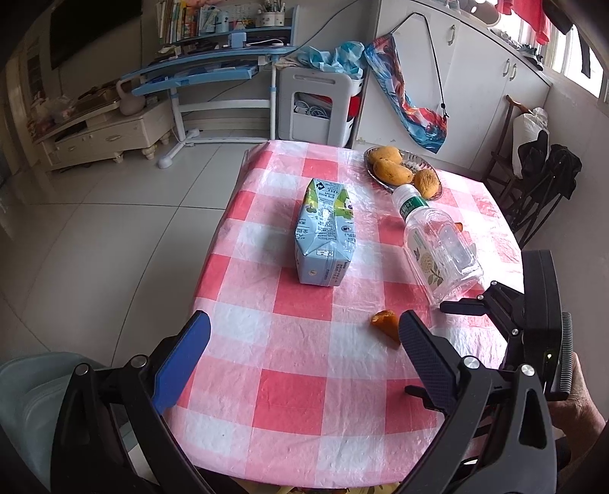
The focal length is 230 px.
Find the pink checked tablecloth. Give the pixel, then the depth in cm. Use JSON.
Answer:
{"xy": [297, 383], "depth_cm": 17.2}

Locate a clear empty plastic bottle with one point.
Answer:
(437, 243)

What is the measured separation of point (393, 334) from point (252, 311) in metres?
0.134

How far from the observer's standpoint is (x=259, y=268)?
0.239 m

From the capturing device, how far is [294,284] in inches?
9.15

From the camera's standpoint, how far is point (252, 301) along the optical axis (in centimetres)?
21.6

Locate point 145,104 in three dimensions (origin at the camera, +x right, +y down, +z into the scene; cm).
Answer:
(-90.2, -81.9, 92.1)

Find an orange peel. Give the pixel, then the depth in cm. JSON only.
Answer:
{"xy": [386, 323], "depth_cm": 19.8}

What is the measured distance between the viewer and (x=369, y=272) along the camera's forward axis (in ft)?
0.820

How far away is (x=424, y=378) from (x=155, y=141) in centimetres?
150.1

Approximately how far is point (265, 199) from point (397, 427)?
30.1 centimetres

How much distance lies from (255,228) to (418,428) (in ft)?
0.907

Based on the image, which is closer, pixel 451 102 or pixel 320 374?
pixel 320 374

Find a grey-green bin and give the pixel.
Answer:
[34, 410]

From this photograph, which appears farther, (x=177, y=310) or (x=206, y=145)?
(x=206, y=145)

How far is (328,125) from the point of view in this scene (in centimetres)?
102.0

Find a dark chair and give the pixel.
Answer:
[533, 178]

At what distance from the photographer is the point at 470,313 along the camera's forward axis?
19.6 cm

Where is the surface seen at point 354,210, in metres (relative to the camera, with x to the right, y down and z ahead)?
(0.070, -0.050, 0.310)

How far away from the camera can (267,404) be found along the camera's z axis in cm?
15.7

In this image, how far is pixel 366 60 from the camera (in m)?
0.754

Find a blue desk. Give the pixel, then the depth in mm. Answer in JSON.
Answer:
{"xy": [213, 72], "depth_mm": 628}

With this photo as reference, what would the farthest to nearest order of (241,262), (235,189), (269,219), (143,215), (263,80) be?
1. (263,80)
2. (143,215)
3. (235,189)
4. (269,219)
5. (241,262)
